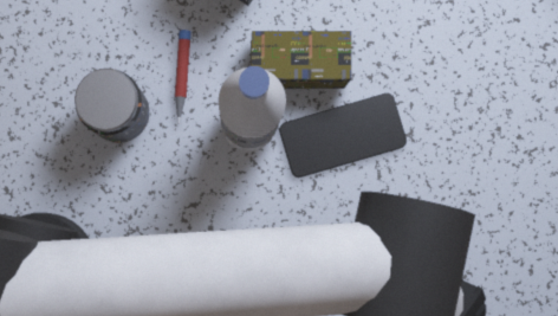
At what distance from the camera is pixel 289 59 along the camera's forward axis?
0.99m

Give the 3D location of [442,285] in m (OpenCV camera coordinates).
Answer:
(0.144, 0.113, 0.689)

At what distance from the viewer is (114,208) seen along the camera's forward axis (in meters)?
1.03

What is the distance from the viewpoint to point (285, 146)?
104.2 centimetres

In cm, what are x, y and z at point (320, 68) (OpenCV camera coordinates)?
(5.3, -11.4, 99.3)

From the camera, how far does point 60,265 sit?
1.983 feet

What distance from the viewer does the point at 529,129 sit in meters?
1.07

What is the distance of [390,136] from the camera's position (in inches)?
41.36

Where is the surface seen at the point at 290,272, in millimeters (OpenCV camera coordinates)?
(9, 98, 657)

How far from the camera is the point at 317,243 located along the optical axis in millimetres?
676

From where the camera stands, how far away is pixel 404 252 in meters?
0.68

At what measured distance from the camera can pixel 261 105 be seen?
2.674ft
